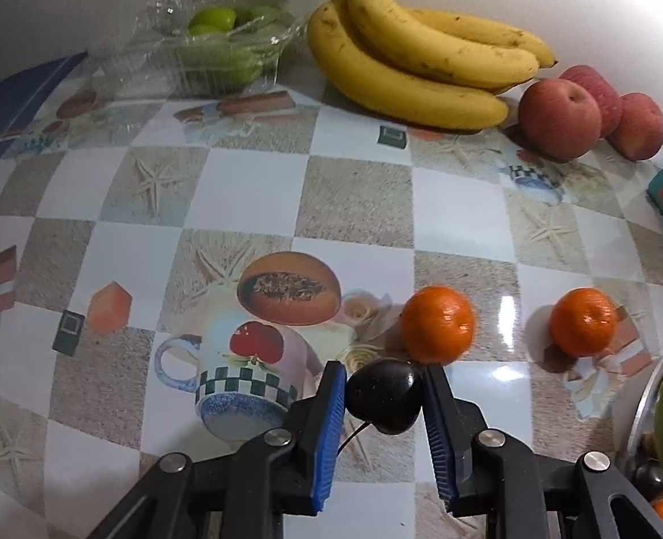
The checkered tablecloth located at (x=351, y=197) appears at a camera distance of 20.7 cm.
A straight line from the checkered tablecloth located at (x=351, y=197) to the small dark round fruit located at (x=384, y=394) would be 12.9 cm long.
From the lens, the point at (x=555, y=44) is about 27.0 cm away.
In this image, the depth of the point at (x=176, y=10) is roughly 26.9 cm.
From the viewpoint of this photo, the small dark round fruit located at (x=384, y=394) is 11.0 cm away.
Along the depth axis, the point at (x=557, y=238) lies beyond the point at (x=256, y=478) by 14.2 cm.
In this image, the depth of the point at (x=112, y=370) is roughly 15.4 cm.
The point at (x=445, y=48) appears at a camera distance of 20.2 cm.
